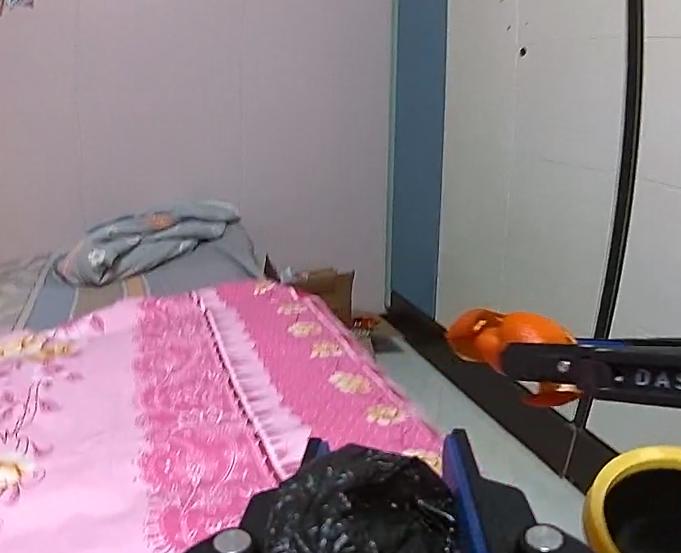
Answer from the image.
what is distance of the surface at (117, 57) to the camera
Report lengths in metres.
1.47
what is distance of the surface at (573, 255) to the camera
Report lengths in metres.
1.07
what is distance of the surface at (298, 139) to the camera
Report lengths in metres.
1.79
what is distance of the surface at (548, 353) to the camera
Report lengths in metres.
0.20
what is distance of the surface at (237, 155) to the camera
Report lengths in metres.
1.73
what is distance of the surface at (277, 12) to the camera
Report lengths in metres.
1.61
